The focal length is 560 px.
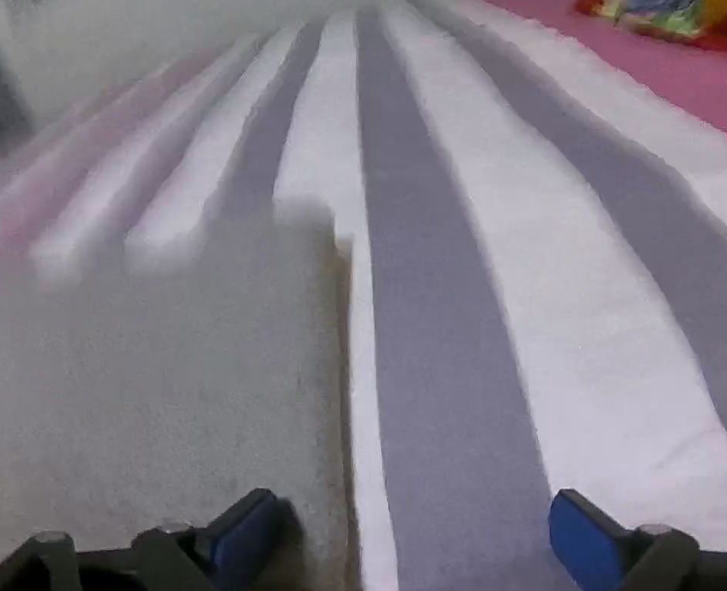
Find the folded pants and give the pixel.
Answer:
(125, 373)

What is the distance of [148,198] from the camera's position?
0.446 m

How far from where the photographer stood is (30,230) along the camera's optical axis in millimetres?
513

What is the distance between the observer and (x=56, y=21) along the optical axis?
64.76 inches

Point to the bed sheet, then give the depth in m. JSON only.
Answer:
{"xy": [447, 311], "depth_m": 0.215}

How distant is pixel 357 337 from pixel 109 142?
0.688m

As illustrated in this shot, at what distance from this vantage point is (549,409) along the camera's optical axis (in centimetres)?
16.4

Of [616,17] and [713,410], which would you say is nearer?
[713,410]

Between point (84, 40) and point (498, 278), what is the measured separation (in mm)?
2042

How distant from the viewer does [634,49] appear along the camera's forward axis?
50.3 centimetres

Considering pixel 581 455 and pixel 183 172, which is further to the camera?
pixel 183 172

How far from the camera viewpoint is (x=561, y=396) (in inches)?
6.54

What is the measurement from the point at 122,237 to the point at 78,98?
5.878 ft

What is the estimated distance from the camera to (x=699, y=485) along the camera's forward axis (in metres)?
0.126

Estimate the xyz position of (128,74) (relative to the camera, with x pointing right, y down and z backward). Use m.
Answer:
(-0.843, -0.807, -1.780)

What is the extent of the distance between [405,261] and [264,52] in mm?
917

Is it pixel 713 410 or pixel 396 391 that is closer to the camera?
pixel 713 410

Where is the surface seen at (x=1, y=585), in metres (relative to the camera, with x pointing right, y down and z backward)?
(-0.057, 0.041, -0.064)

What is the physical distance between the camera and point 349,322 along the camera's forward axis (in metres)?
0.222
